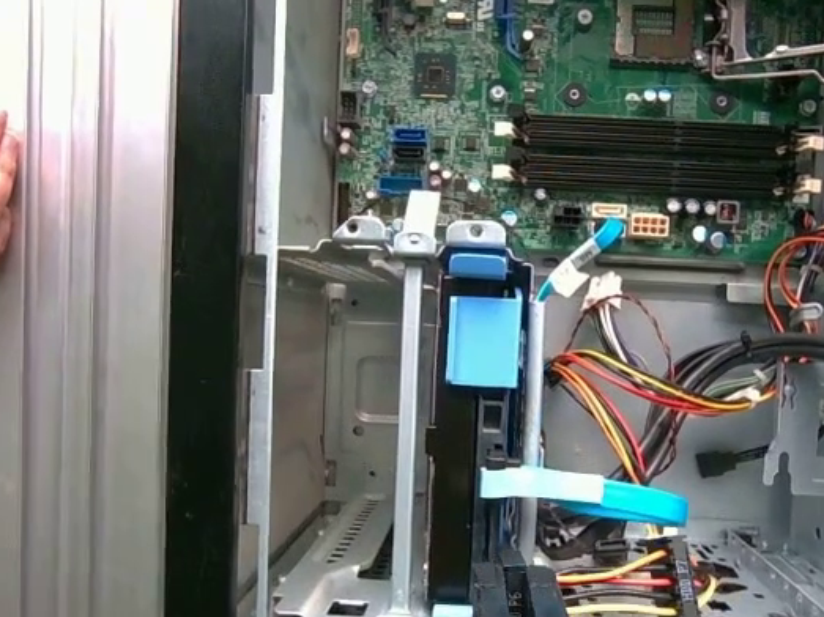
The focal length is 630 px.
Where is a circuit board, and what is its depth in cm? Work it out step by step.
Position in the image: (440, 66)
Opposite edges: (342, 104), (815, 118)
Apparent size = √((815 - 342)² + (118 - 104)²) = 473 px
True size ≈ 24.3 cm
Depth = focal length · true size / apparent size = 630 · 24.3 / 473 = 32.4 cm
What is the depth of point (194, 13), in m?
0.165
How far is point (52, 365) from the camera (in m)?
0.350
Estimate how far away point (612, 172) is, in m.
0.317
